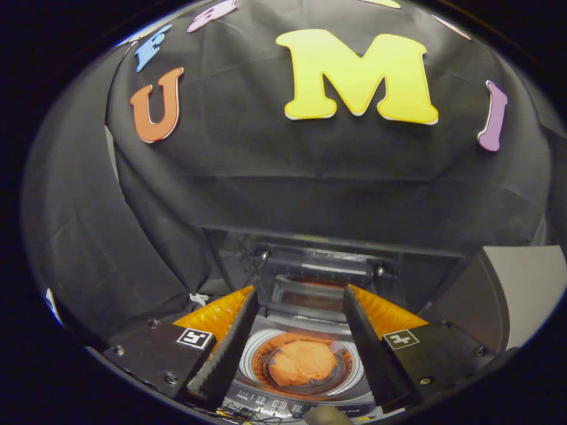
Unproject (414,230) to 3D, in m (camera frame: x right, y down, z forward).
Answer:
(0.414, 0.066, 0.498)

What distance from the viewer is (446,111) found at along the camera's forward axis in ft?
0.85

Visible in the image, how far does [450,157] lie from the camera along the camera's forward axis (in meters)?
0.33

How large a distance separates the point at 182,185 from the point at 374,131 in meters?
0.64

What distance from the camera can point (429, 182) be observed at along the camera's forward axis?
395 millimetres

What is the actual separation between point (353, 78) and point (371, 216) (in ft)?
1.41

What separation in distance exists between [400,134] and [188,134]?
600 millimetres

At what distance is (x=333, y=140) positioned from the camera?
41.1cm

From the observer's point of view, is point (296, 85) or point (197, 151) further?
point (197, 151)

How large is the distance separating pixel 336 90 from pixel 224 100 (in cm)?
29.6

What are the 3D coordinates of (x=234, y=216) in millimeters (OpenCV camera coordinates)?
(-170, 17, 638)

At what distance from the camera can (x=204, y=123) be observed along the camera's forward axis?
46.5 cm

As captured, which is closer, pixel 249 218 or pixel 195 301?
pixel 249 218

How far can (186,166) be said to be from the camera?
56.6 cm

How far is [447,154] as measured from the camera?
331mm

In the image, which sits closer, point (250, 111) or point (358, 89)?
point (358, 89)

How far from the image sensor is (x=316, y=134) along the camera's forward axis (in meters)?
0.41

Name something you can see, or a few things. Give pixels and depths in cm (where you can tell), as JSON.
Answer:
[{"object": "drum", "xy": [344, 369]}, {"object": "small square black-and-white marker", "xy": [194, 338], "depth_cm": 6.0}, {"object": "pale grey panel", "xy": [530, 289]}, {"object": "washing machine", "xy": [305, 330]}, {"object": "clothes", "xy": [300, 362]}]
